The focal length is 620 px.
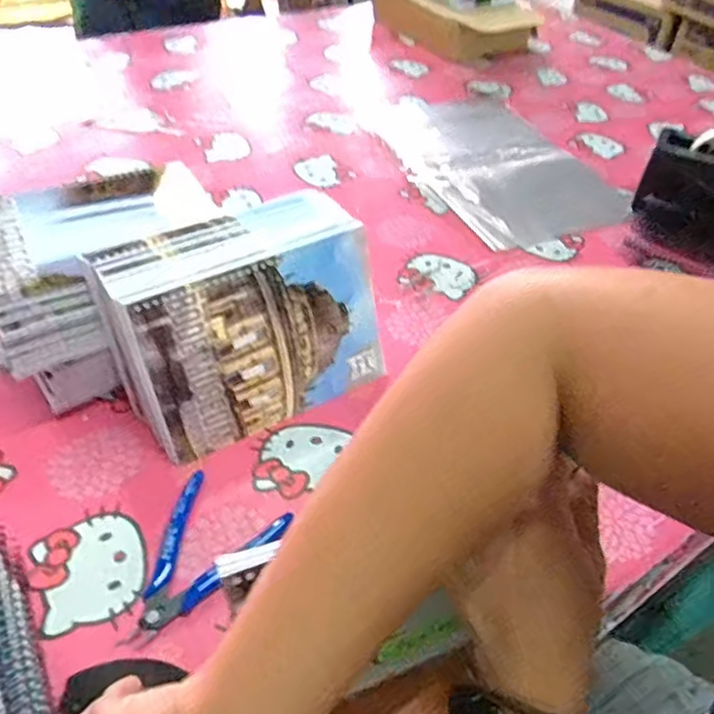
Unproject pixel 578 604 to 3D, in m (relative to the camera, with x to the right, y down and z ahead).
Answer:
(0.103, 0.114, 0.284)

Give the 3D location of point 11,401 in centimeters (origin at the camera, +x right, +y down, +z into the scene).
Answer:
(-29.1, 3.7, 54.1)

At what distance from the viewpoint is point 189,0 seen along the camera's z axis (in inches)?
65.87

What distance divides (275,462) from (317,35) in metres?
1.00

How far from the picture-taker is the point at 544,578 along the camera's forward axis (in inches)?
11.38

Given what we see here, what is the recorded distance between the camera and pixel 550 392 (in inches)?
9.33

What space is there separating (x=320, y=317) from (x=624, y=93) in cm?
86.6

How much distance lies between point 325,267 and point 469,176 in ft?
1.32

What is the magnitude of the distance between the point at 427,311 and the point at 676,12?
6.362 feet

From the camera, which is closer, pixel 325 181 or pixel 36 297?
pixel 36 297

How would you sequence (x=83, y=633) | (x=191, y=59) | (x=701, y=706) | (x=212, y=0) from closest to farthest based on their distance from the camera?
1. (x=83, y=633)
2. (x=701, y=706)
3. (x=191, y=59)
4. (x=212, y=0)

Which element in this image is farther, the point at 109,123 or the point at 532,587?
the point at 109,123

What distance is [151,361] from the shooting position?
454 mm

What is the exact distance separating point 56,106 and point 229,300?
637 mm

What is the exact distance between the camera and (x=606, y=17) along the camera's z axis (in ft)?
7.85

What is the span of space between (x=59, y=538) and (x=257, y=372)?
0.18 m

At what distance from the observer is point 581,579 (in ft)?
0.94

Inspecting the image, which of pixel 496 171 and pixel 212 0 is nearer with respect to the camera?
pixel 496 171

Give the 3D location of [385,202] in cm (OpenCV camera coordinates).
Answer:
(3.8, -20.0, 78.3)

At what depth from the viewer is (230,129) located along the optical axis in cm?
91.3

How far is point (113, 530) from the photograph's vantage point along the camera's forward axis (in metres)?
0.46

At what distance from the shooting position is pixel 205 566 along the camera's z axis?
444 millimetres

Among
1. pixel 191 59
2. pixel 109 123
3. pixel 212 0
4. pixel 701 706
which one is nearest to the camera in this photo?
pixel 701 706
